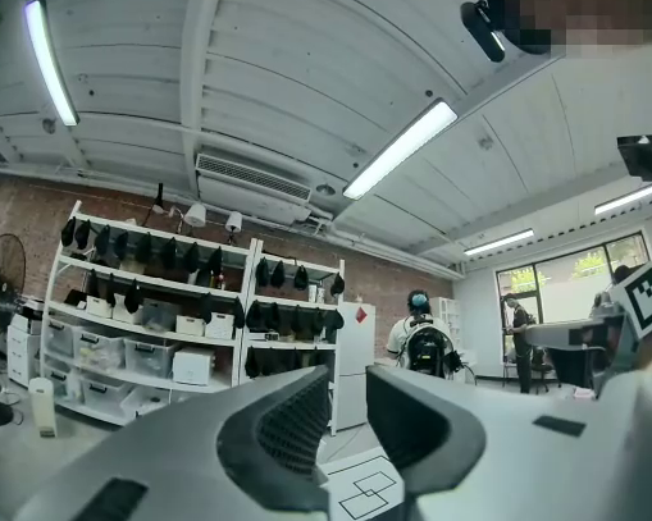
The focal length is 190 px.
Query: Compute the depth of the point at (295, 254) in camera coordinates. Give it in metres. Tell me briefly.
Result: Looking through the camera, the point at (295, 254) is about 2.898 metres away.
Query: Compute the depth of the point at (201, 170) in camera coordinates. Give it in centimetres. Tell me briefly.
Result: Seen from the camera, the point at (201, 170) lies at a depth of 187.0 centimetres.
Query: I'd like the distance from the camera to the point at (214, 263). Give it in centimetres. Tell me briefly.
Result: The z-distance from the camera to the point at (214, 263) is 169.9 centimetres.
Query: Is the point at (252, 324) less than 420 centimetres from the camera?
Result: yep
